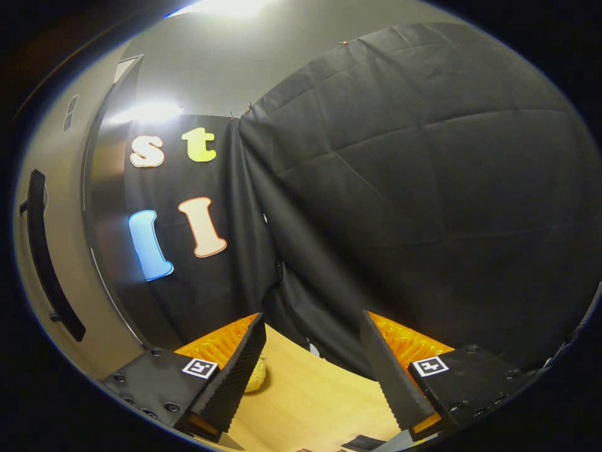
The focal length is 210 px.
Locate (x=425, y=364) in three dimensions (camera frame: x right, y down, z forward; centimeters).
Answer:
(5.3, 6.9, 5.3)

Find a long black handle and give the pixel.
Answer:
[44, 251]

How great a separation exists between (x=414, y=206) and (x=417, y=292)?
0.951 ft

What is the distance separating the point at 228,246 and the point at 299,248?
1.140 ft

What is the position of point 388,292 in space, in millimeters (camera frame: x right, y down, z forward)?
(282, 246, 572)

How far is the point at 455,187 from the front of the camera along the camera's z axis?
1.216ft

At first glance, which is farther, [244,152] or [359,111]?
[244,152]

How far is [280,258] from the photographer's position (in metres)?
1.003

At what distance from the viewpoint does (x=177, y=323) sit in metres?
0.576

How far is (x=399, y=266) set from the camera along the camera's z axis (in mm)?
525

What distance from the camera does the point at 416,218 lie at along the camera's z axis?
0.462m

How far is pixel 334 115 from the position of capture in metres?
0.585

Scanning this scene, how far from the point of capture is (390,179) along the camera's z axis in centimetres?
49.4

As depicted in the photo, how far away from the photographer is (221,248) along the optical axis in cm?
87.6

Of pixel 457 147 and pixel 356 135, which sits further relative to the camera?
pixel 356 135

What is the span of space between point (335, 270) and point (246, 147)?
0.952 meters

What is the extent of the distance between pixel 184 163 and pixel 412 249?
107.8 cm

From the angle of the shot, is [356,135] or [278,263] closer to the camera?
[356,135]
